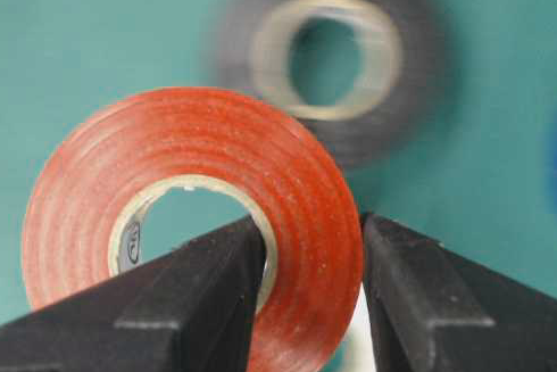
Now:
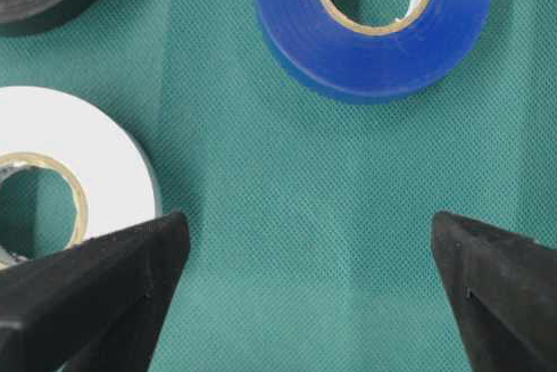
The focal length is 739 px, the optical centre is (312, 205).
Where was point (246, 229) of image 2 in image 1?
out of view
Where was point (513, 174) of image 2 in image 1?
out of view
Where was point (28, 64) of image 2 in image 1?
hidden
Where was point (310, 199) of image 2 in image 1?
out of view
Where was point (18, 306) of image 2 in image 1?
on the gripper
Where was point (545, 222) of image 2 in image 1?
out of view
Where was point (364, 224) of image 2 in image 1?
out of view
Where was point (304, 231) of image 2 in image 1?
out of view
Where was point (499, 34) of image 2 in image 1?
out of view
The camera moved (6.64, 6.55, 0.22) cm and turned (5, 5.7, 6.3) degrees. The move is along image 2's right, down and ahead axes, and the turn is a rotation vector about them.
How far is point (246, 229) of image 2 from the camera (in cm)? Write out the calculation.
Same point in image 1: out of view, so can't triangulate
Depth ≈ 23.9 cm
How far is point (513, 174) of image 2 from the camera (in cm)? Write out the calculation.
Same point in image 1: out of view, so can't triangulate
Depth ≈ 24.6 cm
